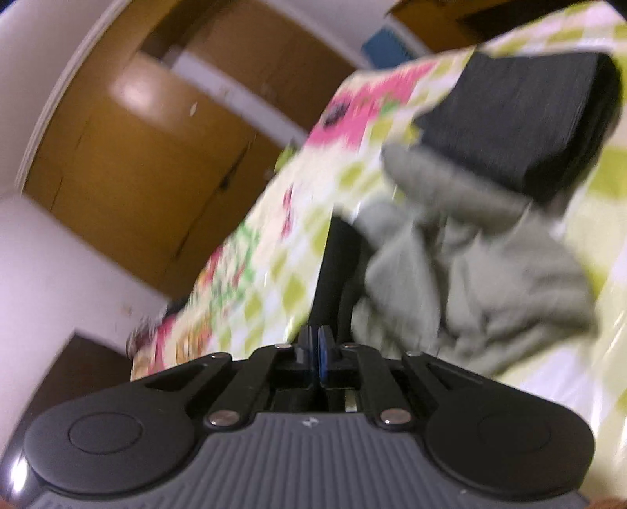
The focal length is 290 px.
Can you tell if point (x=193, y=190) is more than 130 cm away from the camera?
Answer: yes
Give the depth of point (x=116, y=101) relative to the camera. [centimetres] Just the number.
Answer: 178.6
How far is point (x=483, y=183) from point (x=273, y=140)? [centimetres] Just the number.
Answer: 233.3
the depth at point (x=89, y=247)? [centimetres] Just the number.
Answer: 223.7
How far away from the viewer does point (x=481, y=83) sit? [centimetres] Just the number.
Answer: 24.7
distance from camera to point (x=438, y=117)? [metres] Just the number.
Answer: 0.262
